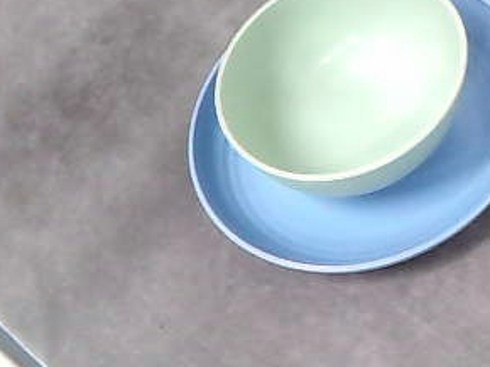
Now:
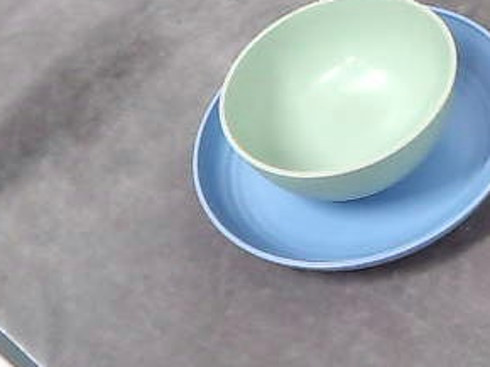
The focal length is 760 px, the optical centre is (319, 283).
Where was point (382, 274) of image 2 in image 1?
[386, 274]
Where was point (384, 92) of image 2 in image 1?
[388, 72]
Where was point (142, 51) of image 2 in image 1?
[130, 13]
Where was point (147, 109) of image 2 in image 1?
[138, 80]
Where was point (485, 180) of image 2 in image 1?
out of view
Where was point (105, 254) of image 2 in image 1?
[100, 242]
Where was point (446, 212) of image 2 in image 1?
[453, 208]
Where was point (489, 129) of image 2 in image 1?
out of view
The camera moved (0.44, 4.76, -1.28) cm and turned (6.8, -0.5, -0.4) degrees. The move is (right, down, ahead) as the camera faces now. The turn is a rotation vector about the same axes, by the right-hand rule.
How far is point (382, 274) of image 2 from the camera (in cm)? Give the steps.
Same point in image 1: (386, 274)
Lens distortion: small
Without the rotation = (386, 274) rotated by (-6.8, 0.5, 0.4) degrees = (393, 365)
Disparity in y = 365 - 274 = 91 px
Pixels from centre = 365 - 283 = 82 px
Depth = (focal length · move down - pixels from centre · move ahead) / disparity = (760 · 4.76 - 82 · (-1.28)) / 91 = (3617.6 - (-104.96)) / 91 = 3722.56 / 91 = 40.9 cm
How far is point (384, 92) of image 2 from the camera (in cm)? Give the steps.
Same point in image 1: (388, 72)
Lens distortion: small
Without the rotation = (388, 72) rotated by (-6.8, 0.5, 0.4) degrees = (394, 167)
Disparity in y = 167 - 92 = 75 px
Pixels from centre = 167 - 283 = -116 px
Depth = (focal length · move down - pixels from centre · move ahead) / disparity = (760 · 4.76 - (-116) · (-1.28)) / 75 = (3617.6 - 148.48) / 75 = 3469.12 / 75 = 46.3 cm
